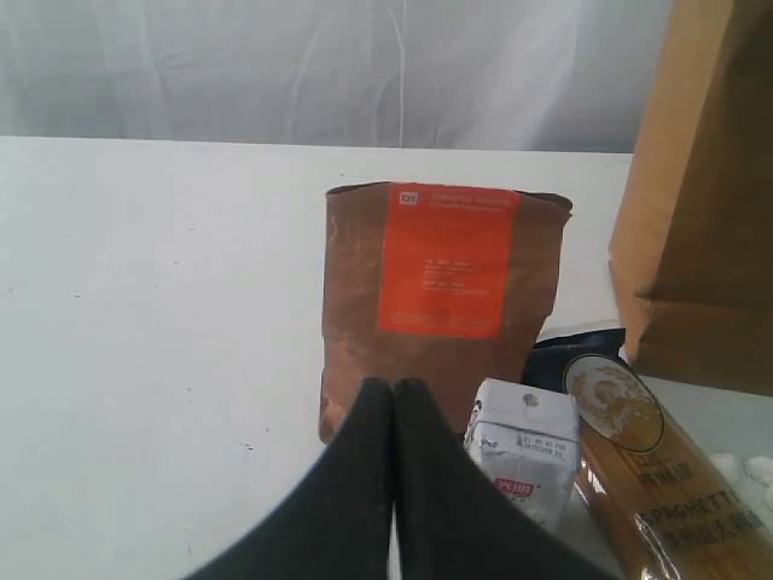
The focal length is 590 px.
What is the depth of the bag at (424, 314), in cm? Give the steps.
Actual size ≈ 11.8 cm
Opposite edges: (324, 310), (544, 319)
Size in pixels = √((544 − 324)² + (319 − 310)²) = 220 px
Distance = focal length × actual size ÷ size in pixels = 590 × 11.8 ÷ 220 = 31.6 cm
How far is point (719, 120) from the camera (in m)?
0.320
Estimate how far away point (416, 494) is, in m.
0.078
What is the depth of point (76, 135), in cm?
80.4
